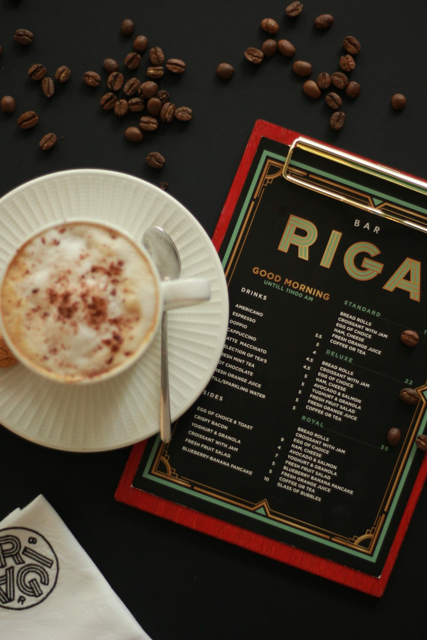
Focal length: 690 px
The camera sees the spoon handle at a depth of 416 mm.
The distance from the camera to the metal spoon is 434 mm.
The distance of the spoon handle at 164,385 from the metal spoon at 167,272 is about 71 mm.
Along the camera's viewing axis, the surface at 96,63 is 494 mm out.
